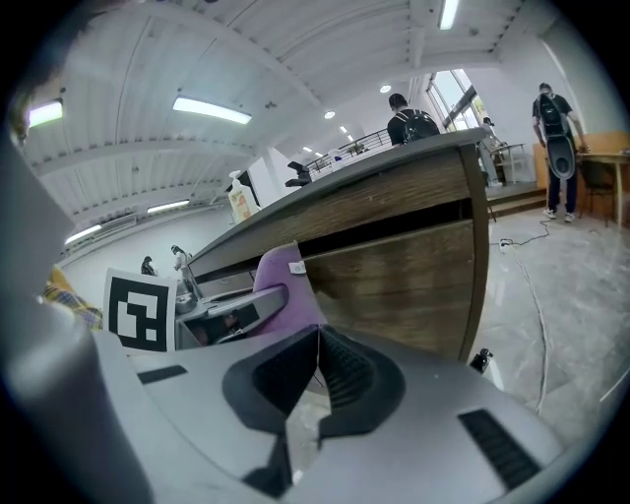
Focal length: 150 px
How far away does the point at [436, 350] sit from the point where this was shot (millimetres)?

~184 mm

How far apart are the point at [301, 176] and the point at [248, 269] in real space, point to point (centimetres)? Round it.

~46 cm

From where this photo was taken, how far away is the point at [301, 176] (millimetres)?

~580 mm

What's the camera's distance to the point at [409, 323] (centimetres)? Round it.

~19 cm

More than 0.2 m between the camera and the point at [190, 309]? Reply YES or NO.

NO

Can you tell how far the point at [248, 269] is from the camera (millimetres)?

~298 mm

